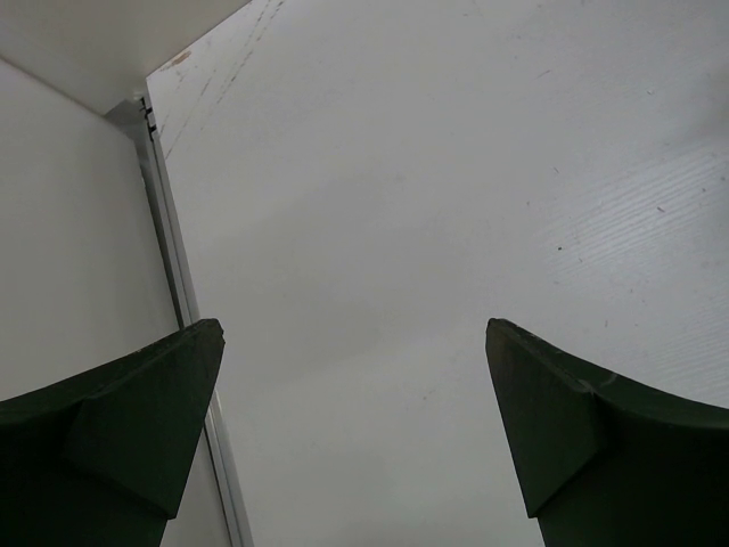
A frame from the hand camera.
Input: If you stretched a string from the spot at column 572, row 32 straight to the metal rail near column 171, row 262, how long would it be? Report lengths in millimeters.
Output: 490
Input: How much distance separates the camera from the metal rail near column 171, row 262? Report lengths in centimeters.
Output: 55.2
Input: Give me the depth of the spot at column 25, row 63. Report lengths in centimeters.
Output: 50.7
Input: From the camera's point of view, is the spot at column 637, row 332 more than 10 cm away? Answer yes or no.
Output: Yes.
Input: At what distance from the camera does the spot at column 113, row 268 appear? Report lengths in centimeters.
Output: 49.9
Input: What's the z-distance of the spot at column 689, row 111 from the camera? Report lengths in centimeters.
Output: 32.6
